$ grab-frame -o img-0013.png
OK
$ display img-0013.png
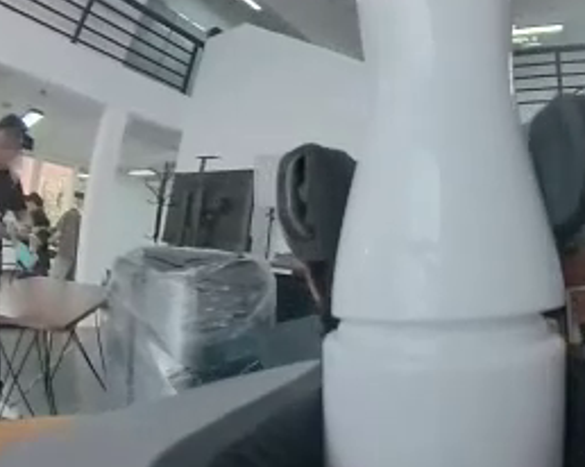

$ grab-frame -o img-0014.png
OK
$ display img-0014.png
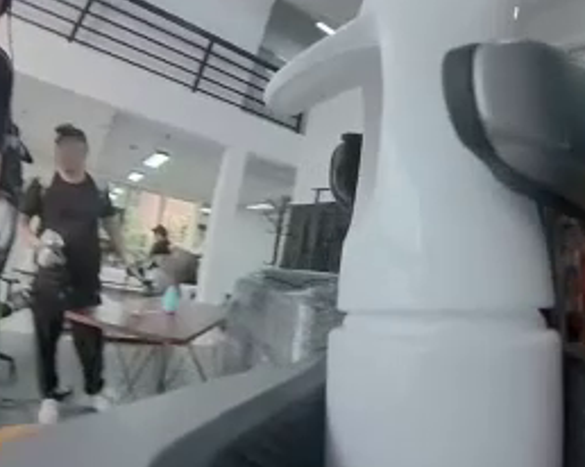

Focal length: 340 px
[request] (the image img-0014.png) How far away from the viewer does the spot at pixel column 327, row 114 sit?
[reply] 593 centimetres
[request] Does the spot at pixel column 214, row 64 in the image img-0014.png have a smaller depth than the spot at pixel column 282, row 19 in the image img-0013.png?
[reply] Yes
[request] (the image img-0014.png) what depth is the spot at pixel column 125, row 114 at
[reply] 526 centimetres
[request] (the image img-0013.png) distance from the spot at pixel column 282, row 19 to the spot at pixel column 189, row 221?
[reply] 579 centimetres
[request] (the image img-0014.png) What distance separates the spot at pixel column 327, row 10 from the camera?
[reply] 667 centimetres
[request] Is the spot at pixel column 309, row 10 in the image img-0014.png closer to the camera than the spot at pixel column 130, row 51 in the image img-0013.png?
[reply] No
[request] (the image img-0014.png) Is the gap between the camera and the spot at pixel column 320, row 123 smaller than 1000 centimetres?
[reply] Yes
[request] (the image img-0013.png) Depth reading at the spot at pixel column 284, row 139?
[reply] 451 centimetres
